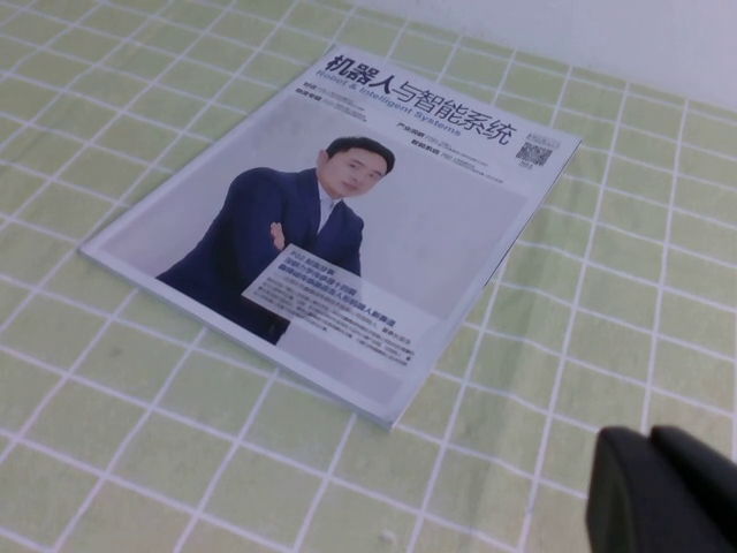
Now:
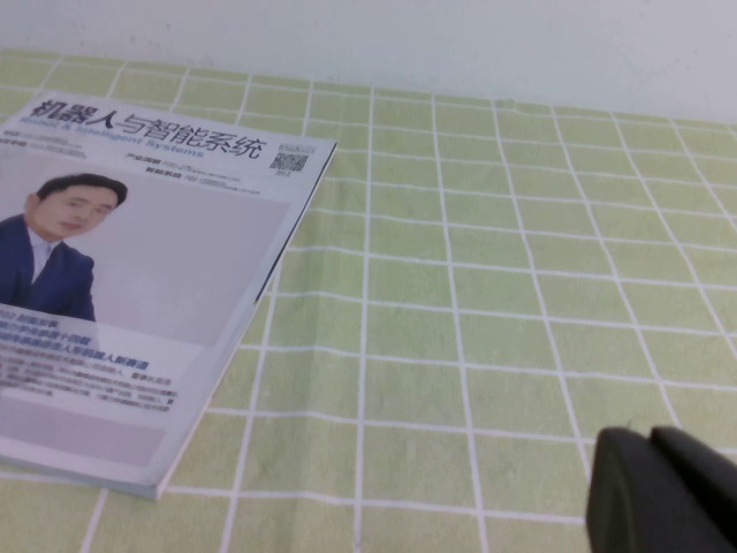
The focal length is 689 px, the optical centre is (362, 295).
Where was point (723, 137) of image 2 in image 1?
out of view
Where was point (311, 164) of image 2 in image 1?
[553, 160]
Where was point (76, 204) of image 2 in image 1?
[355, 166]
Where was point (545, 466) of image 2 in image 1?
hidden
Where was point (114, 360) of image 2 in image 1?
[371, 313]
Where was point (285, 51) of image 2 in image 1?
[553, 34]
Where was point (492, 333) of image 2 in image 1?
[683, 364]
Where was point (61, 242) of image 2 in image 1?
[341, 200]
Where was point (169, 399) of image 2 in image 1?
[408, 356]
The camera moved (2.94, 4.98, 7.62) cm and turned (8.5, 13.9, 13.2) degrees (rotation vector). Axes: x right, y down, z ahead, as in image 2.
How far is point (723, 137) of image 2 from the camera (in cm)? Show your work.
In image 1: out of view, so can't triangulate
Estimated depth ≈ 55.2 cm
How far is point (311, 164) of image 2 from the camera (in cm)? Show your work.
In image 1: (553, 160)
Lens distortion: small
Corrected for the turn = (553, 160) rotated by (-8.5, -13.9, -13.2) degrees = (358, 247)
Disparity in y = 247 − 164 = 83 px
Pixels from centre = 247 − 295 = -48 px
Depth = (focal length × move down − pixels from centre × move ahead) ÷ disparity = (689 × 4.98 − (-48) × 7.62) ÷ 83 = (3431.22 − (-365.76)) ÷ 83 = 3796.98 ÷ 83 = 45.7 cm
